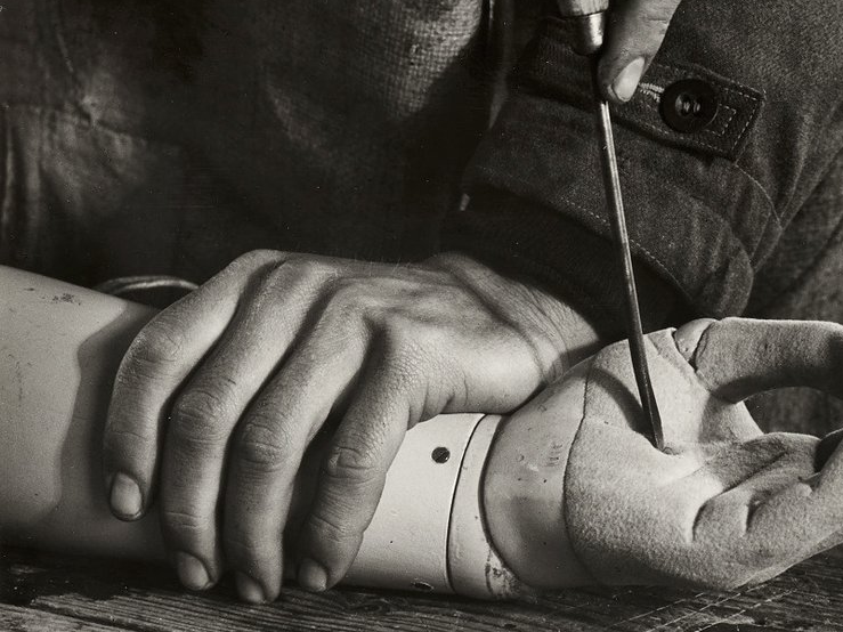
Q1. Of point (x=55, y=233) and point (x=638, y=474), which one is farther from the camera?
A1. Point (x=55, y=233)

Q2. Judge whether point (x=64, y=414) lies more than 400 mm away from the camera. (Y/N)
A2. Y

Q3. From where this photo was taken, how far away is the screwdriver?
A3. 663 mm

